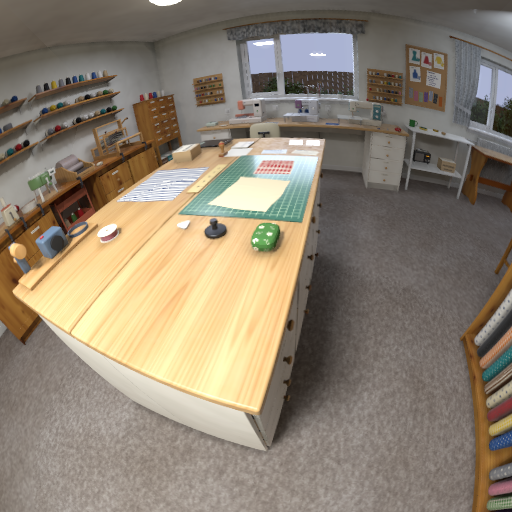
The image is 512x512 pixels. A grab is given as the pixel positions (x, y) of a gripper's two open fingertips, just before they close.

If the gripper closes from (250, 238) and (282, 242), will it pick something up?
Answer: Yes

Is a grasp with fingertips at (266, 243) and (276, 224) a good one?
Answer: No

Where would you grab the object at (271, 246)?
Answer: [[250, 237], [283, 244]]

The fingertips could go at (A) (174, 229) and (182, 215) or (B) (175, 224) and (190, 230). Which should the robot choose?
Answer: B

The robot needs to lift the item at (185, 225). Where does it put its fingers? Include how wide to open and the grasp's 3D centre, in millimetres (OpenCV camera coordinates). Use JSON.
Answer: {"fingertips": [[177, 222], [193, 229]], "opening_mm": 78, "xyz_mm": [-200, -85, 675]}

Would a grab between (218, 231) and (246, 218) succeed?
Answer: No

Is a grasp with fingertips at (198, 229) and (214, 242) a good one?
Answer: No

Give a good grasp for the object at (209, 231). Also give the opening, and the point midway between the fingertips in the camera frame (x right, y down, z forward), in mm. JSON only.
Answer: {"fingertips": [[200, 233], [230, 227]], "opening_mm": 77, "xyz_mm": [-104, -65, 624]}

